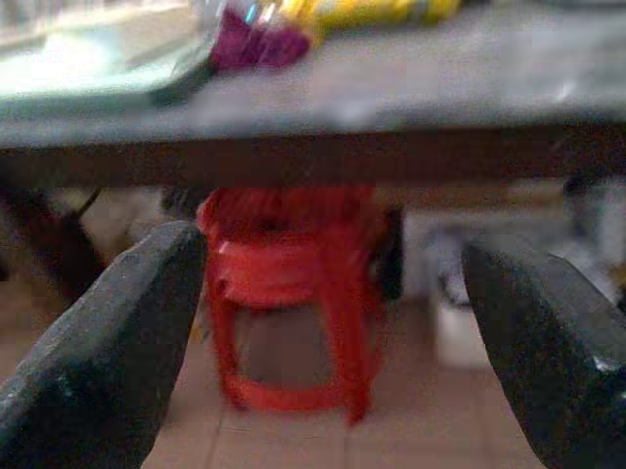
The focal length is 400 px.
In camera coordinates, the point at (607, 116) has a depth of thirty-one centimetres.
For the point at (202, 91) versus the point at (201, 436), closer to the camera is the point at (202, 91).
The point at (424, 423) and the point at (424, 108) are seventy-four centimetres apart.
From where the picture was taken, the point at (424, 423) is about eighty-four centimetres away.
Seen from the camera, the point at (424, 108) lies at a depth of thirty-three centimetres.
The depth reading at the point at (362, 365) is seventy-eight centimetres.
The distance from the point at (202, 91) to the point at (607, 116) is thirty-seven centimetres.
